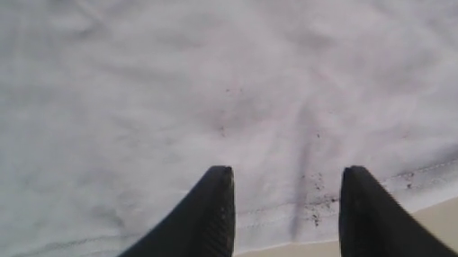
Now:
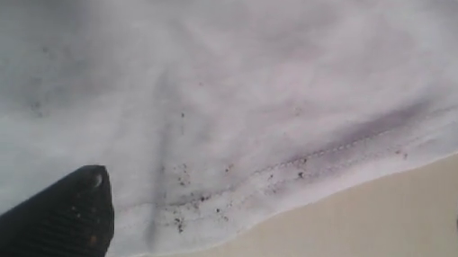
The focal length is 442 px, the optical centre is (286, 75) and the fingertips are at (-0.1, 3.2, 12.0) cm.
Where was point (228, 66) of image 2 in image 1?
[350, 98]
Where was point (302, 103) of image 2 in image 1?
[409, 128]
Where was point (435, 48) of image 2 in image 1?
out of view
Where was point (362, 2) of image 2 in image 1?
[455, 47]
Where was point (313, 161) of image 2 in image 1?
[419, 175]
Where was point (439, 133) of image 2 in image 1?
out of view
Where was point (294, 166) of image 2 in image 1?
[403, 179]
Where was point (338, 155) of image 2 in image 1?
[440, 171]
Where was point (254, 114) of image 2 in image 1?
[371, 136]
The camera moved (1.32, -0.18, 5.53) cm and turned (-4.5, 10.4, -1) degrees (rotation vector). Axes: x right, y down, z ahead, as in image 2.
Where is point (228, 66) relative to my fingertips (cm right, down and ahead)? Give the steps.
In image 1: (350, 98)
Lens distortion: small
Corrected for the turn = (350, 98) rotated by (4.5, -10.4, 1) degrees = (269, 64)
Parallax in x = 269 - 228 = 41 px
Pixels from centre = 269 - 286 = -17 px
Depth = (focal length * move right - pixels from centre * move ahead) / parallax = (442 * 1.32 - (-17) * 5.53) / 41 = (583.44 - (-94.01)) / 41 = 677.45 / 41 = 16.5 cm
Right of the camera = (x - centre x) * depth / focal length = (228 - 286) * 16.5 / 442 = -2.2 cm
Down from the camera = (y - centre y) * depth / focal length = (66 - 75) * 16.5 / 442 = -0.3 cm
From the fingertips = (right, down, depth) - fingertips = (-2.2, -0.3, 16.5) - (-0.1, 3.2, 12.0) = (-2.1, -3.5, 4.5) cm
Between the fingers? no
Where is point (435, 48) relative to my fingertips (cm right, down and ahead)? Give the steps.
In image 1: out of view, so can't triangulate
Depth by eye ~ 18.3 cm
Right of the camera = (x - centre x) * depth / focal length = (435 - 286) * 18.3 / 442 = 6.2 cm
Down from the camera = (y - centre y) * depth / focal length = (48 - 75) * 18.3 / 442 = -1.1 cm
From the fingertips = (right, down, depth) - fingertips = (6.2, -1.1, 18.3) - (-0.1, 3.2, 12.0) = (6.3, -4.3, 6.3) cm
Between the fingers? no
